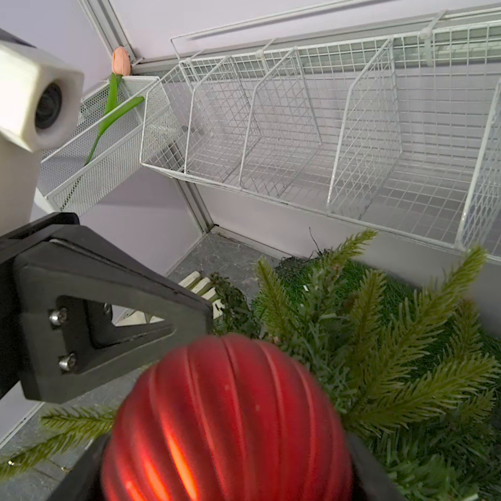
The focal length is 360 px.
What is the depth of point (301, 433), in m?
0.069
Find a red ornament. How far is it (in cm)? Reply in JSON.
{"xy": [226, 472], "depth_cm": 6.4}
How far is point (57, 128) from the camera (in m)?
0.131
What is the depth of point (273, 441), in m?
0.067
